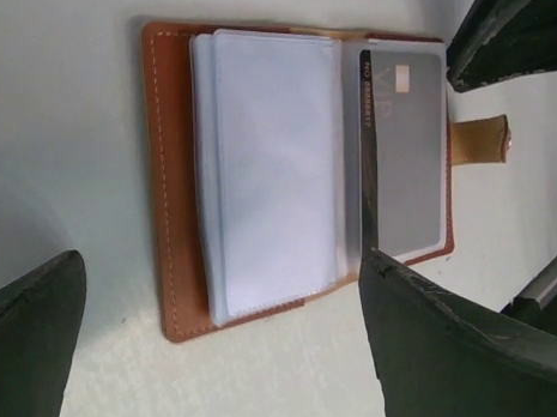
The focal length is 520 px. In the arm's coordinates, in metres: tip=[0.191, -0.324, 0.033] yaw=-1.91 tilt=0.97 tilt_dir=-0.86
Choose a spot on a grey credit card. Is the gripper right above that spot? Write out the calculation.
Grey credit card: at (401, 76)
Going straight down, the gripper lands at: (177, 250)
Error right in the picture: about 0.102 m
Error up in the picture: about 0.063 m
Picture right, in the arm's axes = (cos(yaw), sin(yaw)) = (cos(-1.91), sin(-1.91)) = (-0.333, -0.943)
Picture up, in the arm's axes = (-sin(yaw), cos(yaw)) = (0.943, -0.333)
Move = error right * picture right + error up * picture up = 0.102 * (-0.333, -0.943) + 0.063 * (0.943, -0.333) = (0.025, -0.117) m
Goal = tip + move = (0.191, -0.324) + (0.025, -0.117) = (0.216, -0.441) m
Length of the move = sqrt(0.025^2 + (-0.117)^2) = 0.120 m
Lined up (within 0.02 m)? 0.120 >= 0.02, so no
